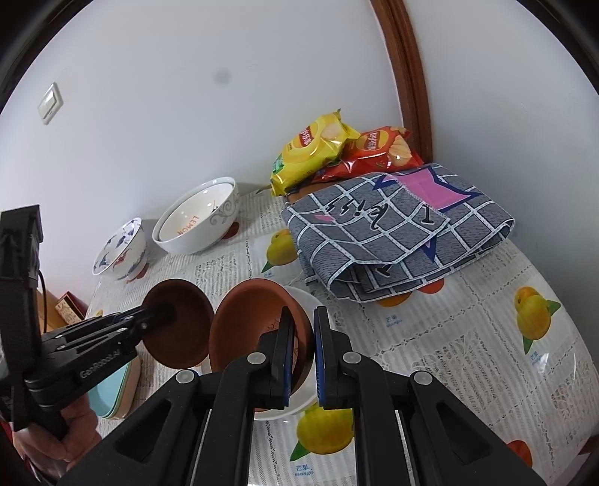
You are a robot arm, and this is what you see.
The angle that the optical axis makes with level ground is 40 deg.
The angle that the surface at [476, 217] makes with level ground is 23 deg.
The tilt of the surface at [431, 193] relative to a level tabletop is 12 deg.
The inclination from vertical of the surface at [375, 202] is 59 deg.
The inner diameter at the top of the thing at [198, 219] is 0.187 metres.
